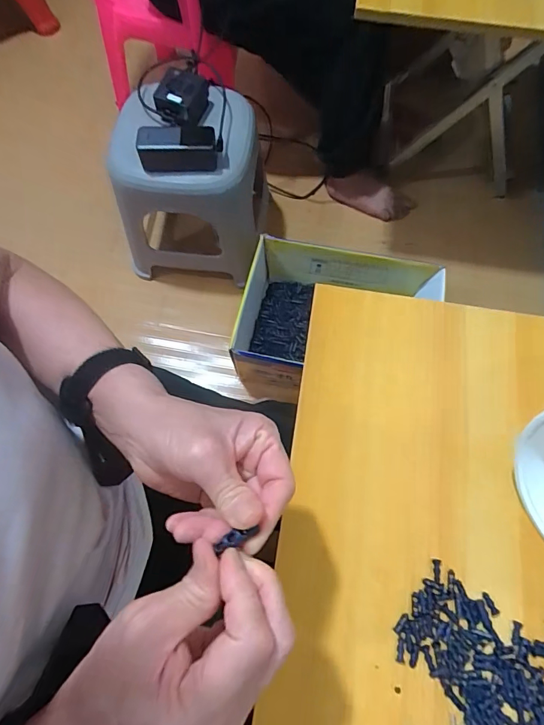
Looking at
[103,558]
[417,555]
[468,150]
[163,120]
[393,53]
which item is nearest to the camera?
[103,558]

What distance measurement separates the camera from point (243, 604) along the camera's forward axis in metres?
0.187

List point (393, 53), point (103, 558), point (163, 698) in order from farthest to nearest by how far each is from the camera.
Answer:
point (393, 53)
point (103, 558)
point (163, 698)

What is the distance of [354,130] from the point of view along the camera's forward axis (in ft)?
3.668

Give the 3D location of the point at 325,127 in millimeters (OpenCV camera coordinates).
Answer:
(145, -633, 1123)

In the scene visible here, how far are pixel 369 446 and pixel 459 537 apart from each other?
10.5 centimetres

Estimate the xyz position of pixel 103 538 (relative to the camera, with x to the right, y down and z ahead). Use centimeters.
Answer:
(-12.4, 13.0, 30.7)

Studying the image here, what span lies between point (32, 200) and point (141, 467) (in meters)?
2.122

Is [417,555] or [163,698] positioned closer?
[163,698]

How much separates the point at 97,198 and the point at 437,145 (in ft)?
4.833

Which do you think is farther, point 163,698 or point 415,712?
point 415,712

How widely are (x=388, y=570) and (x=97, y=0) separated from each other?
1212 millimetres

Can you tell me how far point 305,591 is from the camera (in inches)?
13.65

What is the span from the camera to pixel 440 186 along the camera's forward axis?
46.09 inches

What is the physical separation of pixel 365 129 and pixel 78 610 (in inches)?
47.33

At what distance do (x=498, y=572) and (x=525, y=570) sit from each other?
2.3 cm

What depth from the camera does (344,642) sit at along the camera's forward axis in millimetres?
331

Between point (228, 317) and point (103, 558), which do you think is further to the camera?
point (228, 317)

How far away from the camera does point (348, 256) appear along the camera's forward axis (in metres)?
0.861

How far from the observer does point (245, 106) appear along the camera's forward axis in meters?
0.823

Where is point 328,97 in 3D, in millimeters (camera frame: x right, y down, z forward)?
(143, -668, 1047)

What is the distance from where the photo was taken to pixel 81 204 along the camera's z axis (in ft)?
6.301

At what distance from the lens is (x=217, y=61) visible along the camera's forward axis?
2.982 feet
